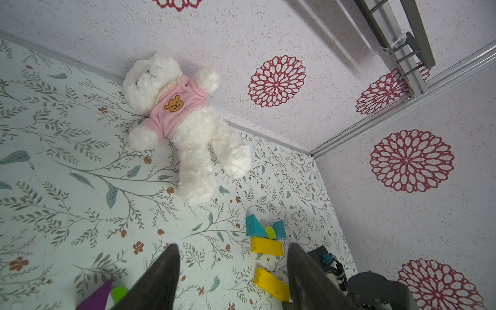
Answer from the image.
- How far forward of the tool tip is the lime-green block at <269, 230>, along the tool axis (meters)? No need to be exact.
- Roughly 0.23 meters
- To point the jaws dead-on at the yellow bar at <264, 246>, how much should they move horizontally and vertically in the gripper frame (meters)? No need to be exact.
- Right: 0.06 meters / down: 0.27 meters
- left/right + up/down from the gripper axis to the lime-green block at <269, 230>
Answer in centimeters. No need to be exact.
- Right: 8 centimeters / down: 25 centimeters
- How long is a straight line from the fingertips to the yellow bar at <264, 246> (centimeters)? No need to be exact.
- Roughly 34 centimeters
